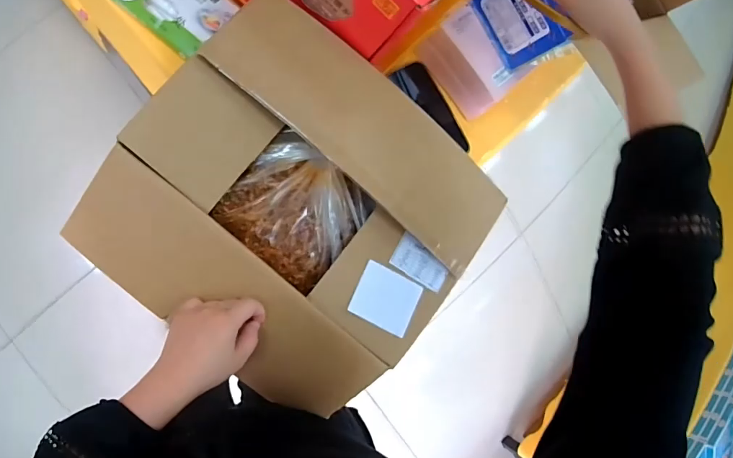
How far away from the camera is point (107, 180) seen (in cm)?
39.0

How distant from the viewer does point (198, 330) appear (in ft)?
1.23

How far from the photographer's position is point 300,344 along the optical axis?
454 mm

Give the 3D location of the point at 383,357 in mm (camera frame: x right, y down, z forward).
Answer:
(22, 137, 471)

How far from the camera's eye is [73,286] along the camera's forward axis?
3.392ft

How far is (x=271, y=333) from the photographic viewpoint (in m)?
0.45

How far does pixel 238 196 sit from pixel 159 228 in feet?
0.32

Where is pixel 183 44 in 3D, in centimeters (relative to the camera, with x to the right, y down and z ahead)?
(-23.4, -25.9, 53.3)

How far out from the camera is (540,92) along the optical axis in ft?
2.65

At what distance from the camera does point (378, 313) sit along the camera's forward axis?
0.48 meters

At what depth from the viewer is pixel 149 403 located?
33.4 cm

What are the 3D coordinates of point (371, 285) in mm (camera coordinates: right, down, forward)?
(5, 60, 483)

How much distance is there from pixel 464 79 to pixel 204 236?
0.45m

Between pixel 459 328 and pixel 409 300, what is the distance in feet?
3.40

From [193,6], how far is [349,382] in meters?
0.54

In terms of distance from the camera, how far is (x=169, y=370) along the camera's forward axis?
356mm
